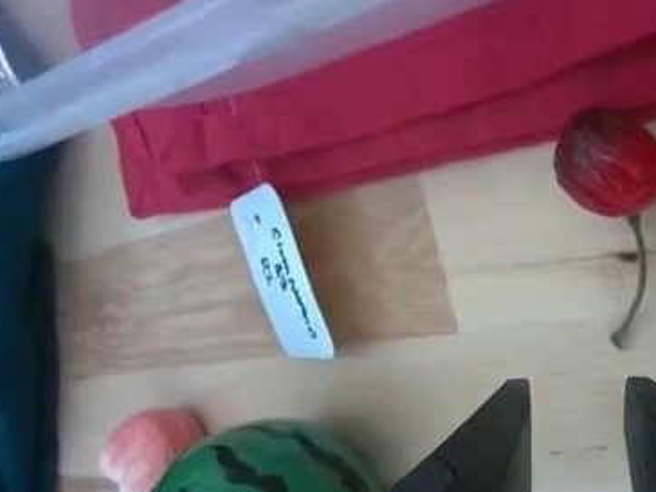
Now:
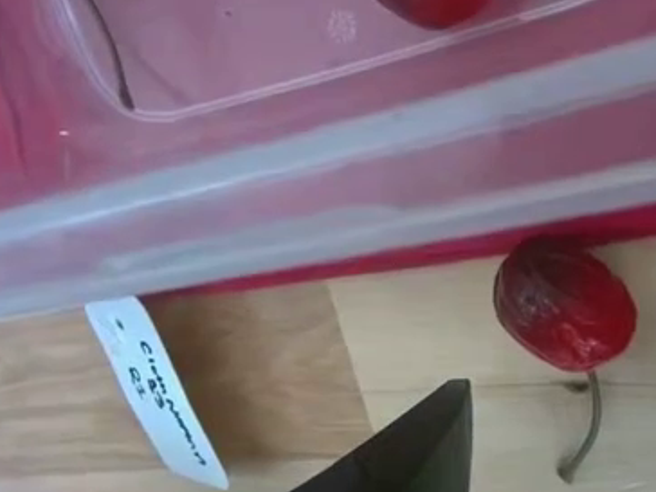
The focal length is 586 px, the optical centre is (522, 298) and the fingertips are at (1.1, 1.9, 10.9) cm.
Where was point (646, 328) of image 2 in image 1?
out of view
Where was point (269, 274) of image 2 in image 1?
[373, 169]
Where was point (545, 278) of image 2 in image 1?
[591, 130]
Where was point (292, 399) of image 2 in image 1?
[389, 283]
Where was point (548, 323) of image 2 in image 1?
[596, 171]
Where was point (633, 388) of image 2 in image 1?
out of view
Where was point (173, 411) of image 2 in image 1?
[294, 290]
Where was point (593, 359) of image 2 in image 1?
[637, 201]
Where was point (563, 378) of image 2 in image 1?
[614, 247]
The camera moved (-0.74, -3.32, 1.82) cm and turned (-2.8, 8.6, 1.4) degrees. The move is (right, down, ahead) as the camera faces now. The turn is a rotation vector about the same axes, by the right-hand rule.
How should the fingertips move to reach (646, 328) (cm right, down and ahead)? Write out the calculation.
Match in image 1: out of view, so can't triangulate
Depth ≈ 10.7 cm
Right of the camera = (x - centre x) · depth / focal length = (646 - 522) · 10.7 / 586 = 2.3 cm
Down from the camera = (y - centre y) · depth / focal length = (328 - 298) · 10.7 / 586 = 0.5 cm
Offset = (right, down, depth) - fingertips = (2.3, 0.5, 10.7) - (1.1, 1.9, 10.9) = (1.2, -1.4, -0.2) cm
Is that point where the fingertips would close? maybe
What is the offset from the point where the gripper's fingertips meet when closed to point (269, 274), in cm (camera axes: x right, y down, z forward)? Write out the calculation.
Match in image 1: (373, 169)
Lens distortion: small
Without the rotation = (373, 169) rotated by (2.8, -8.6, -1.4) degrees = (269, 136)
Disparity in y = 136 - 274 = -138 px
Pixels from centre = 136 - 298 = -162 px
Depth = (focal length · move down - pixels from centre · move ahead) / disparity = (586 · (-3.32) - (-162) · 1.82) / (-138) = (-1945.52 - (-294.84)) / (-138) = -1650.68 / (-138) = 12.0 cm
Right of the camera = (x - centre x) · depth / focal length = (269 - 522) · 12.0 / 586 = -5.2 cm
Down from the camera = (y - centre y) · depth / focal length = (274 - 298) · 12.0 / 586 = -0.5 cm
Offset = (right, down, depth) - fingertips = (-5.2, -0.5, 12.0) - (1.1, 1.9, 10.9) = (-6.3, -2.4, 1.1) cm
Is that point where the fingertips would close? no
